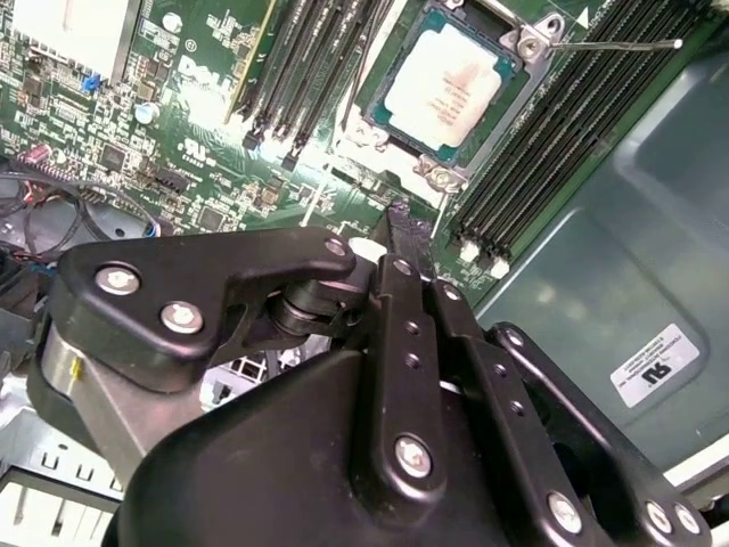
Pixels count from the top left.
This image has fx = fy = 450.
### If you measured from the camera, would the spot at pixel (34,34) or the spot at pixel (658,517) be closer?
The spot at pixel (658,517)

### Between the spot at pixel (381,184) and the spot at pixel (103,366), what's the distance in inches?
7.4 inches

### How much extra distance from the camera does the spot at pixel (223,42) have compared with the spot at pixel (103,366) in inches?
5.4 inches

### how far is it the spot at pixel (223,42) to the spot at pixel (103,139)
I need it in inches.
3.3 inches

